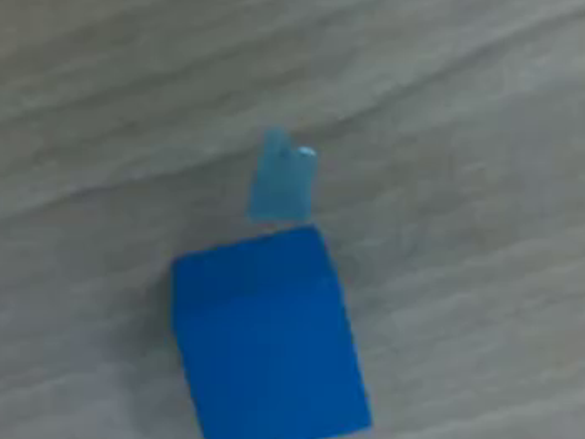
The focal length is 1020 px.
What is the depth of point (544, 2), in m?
0.165
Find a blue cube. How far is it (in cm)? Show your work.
Location: (261, 324)
Endpoints: (184, 363), (348, 324)
Span in pixels = √((348 − 184)² + (363 − 324)²) = 169 px
Real span ≈ 2.5 cm
Depth = focal length × real span / span in pixels = 1020 × 2.5 / 169 = 15.1 cm
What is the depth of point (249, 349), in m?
0.151
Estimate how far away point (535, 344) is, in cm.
17.9
